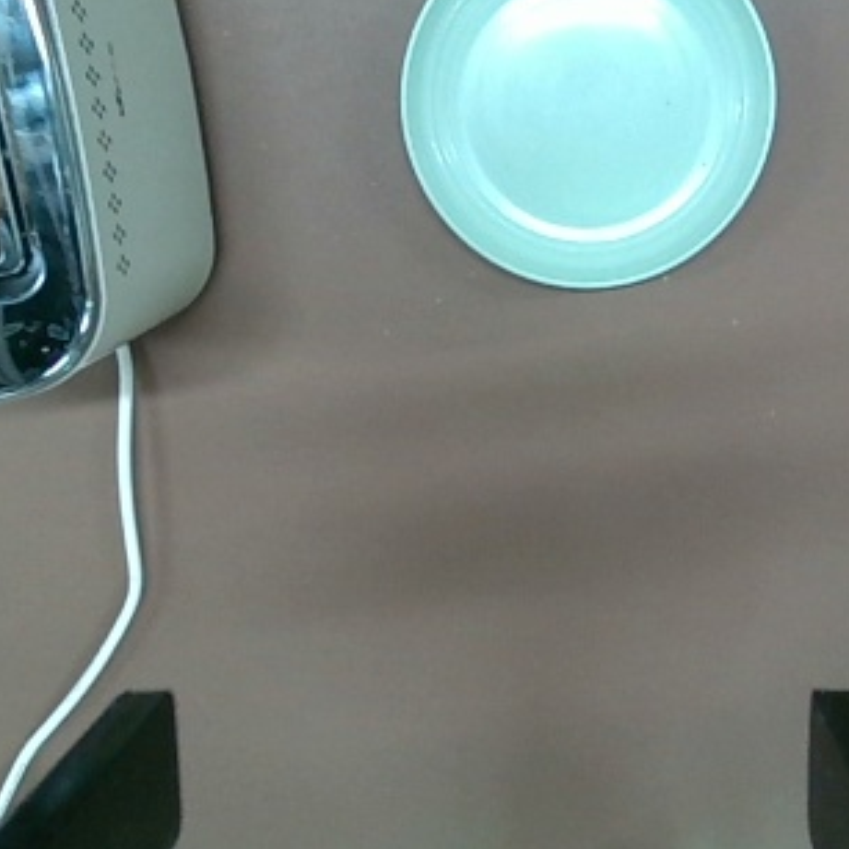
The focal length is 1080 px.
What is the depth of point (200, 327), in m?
0.610
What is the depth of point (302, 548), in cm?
63.8
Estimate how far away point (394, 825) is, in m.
0.675
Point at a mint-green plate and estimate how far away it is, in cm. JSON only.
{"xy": [590, 81], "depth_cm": 58.1}
